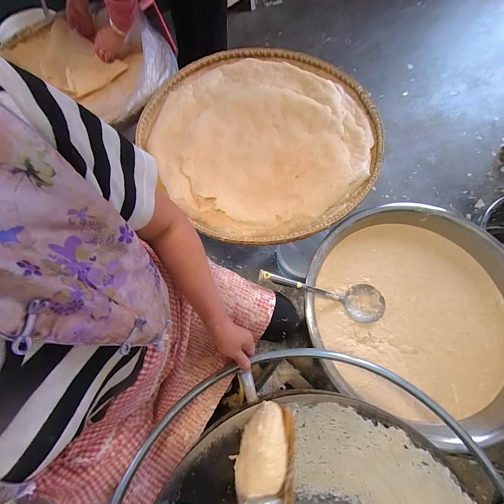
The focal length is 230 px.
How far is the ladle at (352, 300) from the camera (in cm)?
64.1
